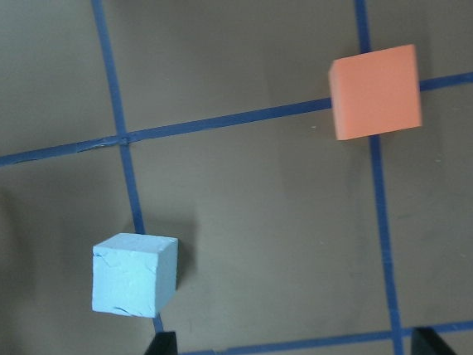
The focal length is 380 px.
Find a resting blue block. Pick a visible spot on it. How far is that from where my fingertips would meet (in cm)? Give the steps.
Where the fingertips would meet: at (292, 340), depth ≈ 16.0 cm
Resting blue block: at (133, 265), depth ≈ 33.5 cm
Ahead = object depth - fingertip depth = 33.5 - 16.0 = 17.5 cm
Right of the fingertips ≈ -12.7 cm
Down from the fingertips ≈ 0.0 cm
Total distance = √(ahead² + right² + down²) = √(17.5² + (-12.7)² + 0.0²) = 21.6 cm
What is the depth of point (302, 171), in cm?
37.2
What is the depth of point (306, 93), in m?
0.36
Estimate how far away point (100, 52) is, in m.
0.37
